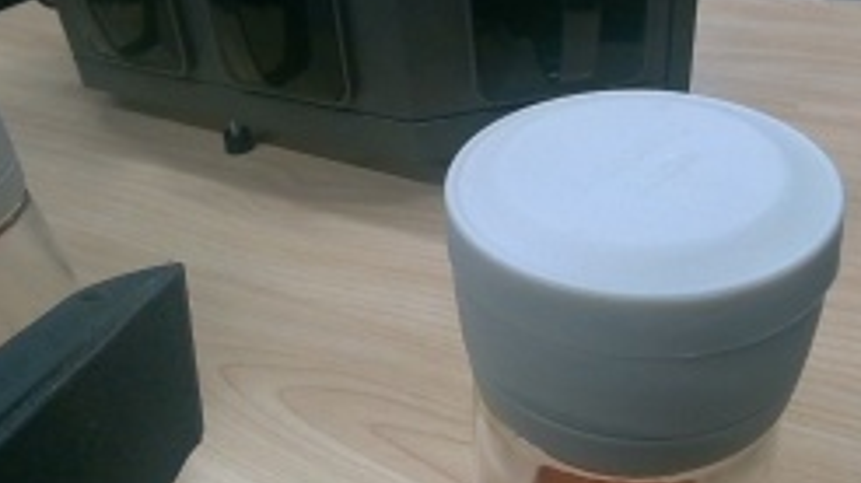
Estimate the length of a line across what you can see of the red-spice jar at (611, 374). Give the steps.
Actual size: about 5.1 cm
Edges: (474, 374), (799, 374)
Size in the image = 799 - 474 = 325 px
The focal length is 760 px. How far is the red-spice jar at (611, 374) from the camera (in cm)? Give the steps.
Distance from the camera = focal length * actual size / size in the image = 760 * 5.1 / 325 = 11.9 cm
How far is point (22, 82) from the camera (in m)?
0.56
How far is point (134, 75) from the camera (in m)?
0.48
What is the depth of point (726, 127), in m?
0.13
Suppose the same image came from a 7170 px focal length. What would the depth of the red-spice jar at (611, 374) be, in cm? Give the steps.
Distance from the camera = focal length * actual size / size in the image = 7170 * 5.1 / 325 = 112.5 cm
